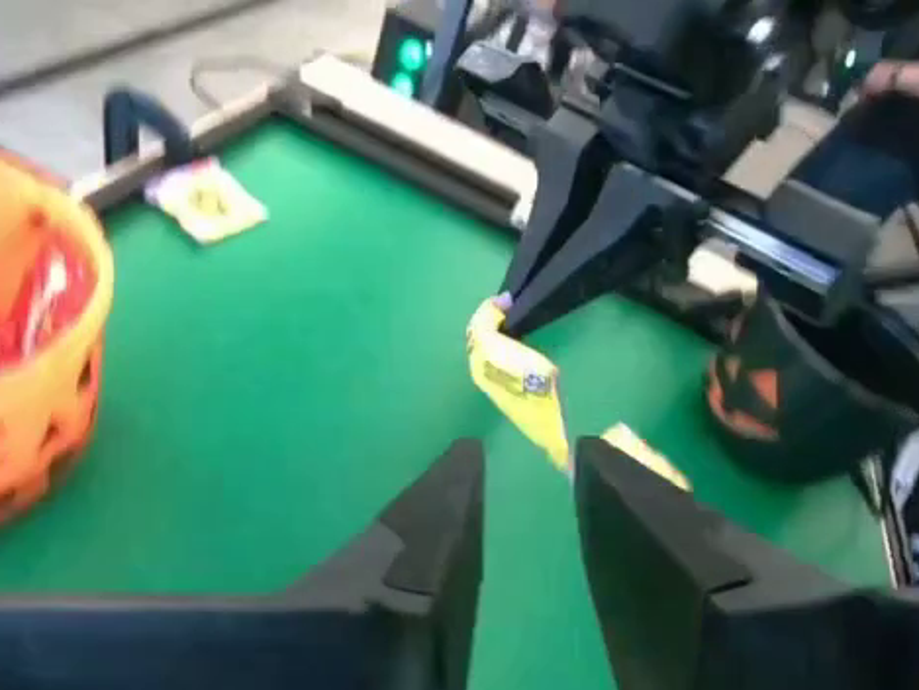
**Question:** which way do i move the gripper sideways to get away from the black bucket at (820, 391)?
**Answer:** Left.

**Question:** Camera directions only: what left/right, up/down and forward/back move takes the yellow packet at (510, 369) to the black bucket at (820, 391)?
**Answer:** Right 9.5 inches, down 0.8 inches and forward 8.9 inches.

